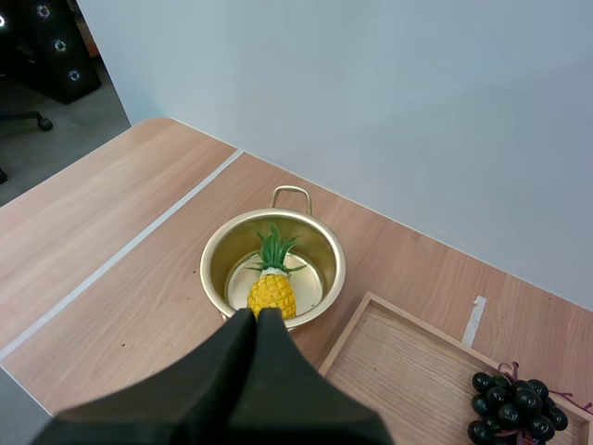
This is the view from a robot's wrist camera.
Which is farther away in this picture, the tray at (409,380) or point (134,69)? Point (134,69).
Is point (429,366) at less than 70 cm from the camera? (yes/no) Yes.
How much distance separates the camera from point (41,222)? 53.4 cm.
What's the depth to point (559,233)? 41.8 cm.
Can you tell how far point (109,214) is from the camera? 54.8 cm.
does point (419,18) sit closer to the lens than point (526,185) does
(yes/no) Yes.
